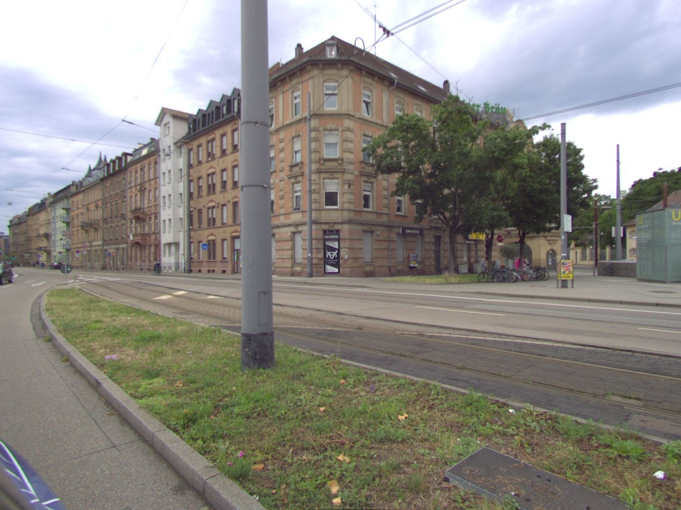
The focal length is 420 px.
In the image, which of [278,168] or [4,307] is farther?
[278,168]

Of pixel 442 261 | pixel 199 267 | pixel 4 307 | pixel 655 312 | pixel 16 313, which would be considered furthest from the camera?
pixel 199 267

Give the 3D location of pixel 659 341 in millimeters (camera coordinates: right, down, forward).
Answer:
(5445, 1442, 7075)

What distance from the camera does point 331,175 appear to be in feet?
101

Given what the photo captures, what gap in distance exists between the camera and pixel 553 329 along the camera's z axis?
874cm

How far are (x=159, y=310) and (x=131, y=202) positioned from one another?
5589 centimetres

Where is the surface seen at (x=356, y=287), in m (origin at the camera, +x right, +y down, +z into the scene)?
(0.92, 1.78, 23.62)

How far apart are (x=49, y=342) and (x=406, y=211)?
98.6 feet

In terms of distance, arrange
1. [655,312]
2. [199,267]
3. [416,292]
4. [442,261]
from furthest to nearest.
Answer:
[199,267]
[442,261]
[416,292]
[655,312]

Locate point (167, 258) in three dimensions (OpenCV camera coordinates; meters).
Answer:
(-20.69, 0.37, 51.64)

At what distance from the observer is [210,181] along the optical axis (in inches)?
1721

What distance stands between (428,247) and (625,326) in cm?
2870

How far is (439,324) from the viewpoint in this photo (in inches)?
381

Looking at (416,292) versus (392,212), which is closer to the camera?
(416,292)

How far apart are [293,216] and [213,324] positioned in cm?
2314

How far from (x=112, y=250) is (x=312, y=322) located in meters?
68.3

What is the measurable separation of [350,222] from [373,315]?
19920 millimetres

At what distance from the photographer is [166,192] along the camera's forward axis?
165ft

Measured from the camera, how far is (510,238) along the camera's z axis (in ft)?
183

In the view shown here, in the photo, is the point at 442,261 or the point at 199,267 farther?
the point at 199,267

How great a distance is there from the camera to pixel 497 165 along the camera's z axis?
24.7 m

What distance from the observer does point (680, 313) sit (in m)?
11.6

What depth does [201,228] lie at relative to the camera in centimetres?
4478
